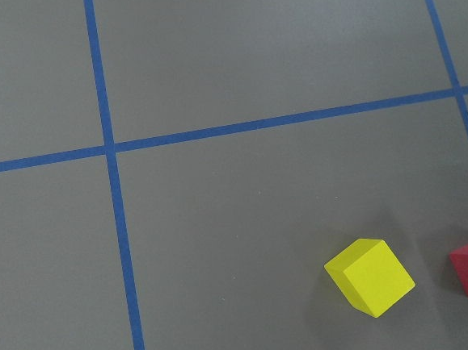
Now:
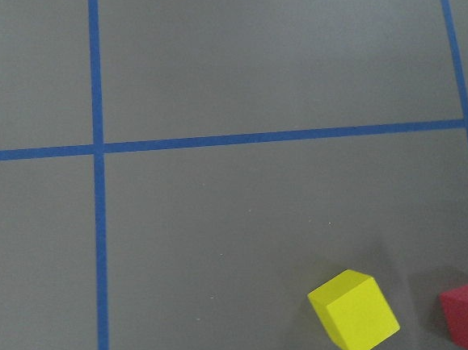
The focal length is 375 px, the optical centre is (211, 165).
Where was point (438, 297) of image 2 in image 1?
[447, 256]
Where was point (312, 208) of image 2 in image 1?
[318, 184]
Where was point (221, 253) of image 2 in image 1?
[237, 235]
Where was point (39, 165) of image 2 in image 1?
[55, 170]
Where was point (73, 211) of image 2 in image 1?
[93, 210]
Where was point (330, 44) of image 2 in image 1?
[318, 30]
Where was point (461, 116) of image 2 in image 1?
[449, 86]
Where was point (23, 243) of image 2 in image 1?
[48, 245]
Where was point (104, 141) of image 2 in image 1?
[115, 141]
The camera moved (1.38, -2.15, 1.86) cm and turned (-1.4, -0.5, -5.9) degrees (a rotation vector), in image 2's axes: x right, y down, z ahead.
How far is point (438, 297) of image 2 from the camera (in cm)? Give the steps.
In image 1: (447, 256)
Lens distortion: small
Without the rotation = (447, 256) rotated by (1.4, 0.5, 5.9) degrees = (440, 271)
Disparity in y = 271 - 297 = -26 px
Pixels from centre = 271 - 165 = 106 px
Depth = (focal length * move down - pixels from centre * move ahead) / disparity = (375 * (-2.15) - 106 * 1.86) / (-26) = (-806.25 - 197.16) / (-26) = -1003.41 / (-26) = 38.6 cm
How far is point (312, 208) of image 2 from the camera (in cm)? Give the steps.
In image 1: (318, 184)
Lens distortion: small
Without the rotation = (318, 184) rotated by (1.4, 0.5, 5.9) degrees = (319, 186)
Disparity in y = 186 - 208 = -22 px
Pixels from centre = 186 - 165 = 21 px
Depth = (focal length * move down - pixels from centre * move ahead) / disparity = (375 * (-2.15) - 21 * 1.86) / (-22) = (-806.25 - 39.06) / (-22) = -845.31 / (-22) = 38.4 cm
